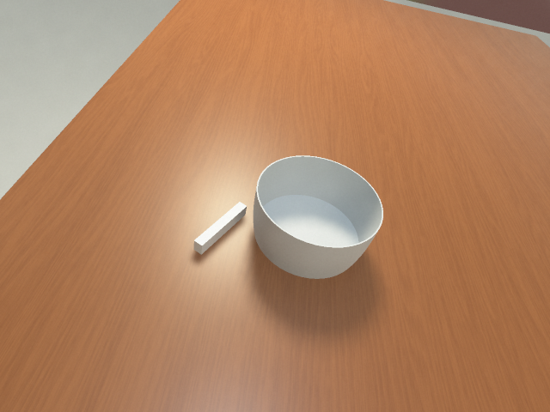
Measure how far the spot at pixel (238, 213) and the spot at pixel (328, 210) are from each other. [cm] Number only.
9.7

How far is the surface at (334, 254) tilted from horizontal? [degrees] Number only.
89

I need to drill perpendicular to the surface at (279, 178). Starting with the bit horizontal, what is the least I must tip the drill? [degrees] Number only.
5

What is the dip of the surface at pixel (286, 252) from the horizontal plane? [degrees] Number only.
86

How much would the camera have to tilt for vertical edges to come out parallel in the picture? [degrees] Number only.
44

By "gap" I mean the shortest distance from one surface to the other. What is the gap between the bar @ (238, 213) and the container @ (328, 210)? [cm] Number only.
0.8

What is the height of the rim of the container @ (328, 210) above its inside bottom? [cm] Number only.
4.7

